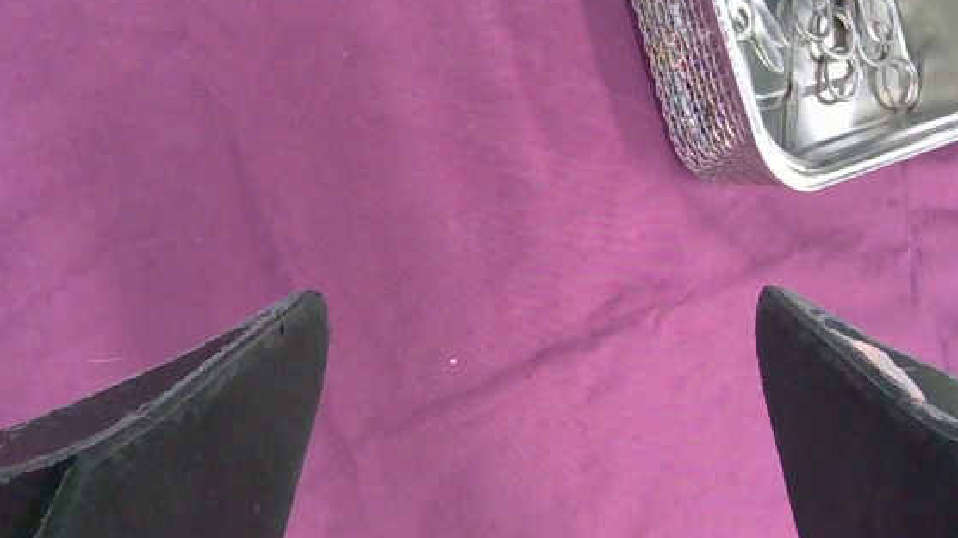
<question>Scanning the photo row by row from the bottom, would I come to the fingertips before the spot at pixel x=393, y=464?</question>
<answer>No.</answer>
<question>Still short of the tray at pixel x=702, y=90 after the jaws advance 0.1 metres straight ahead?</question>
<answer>Yes</answer>
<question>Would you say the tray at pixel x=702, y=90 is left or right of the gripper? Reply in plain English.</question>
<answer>Right, that's it.</answer>
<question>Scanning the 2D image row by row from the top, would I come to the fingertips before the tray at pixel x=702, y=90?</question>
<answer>No.</answer>
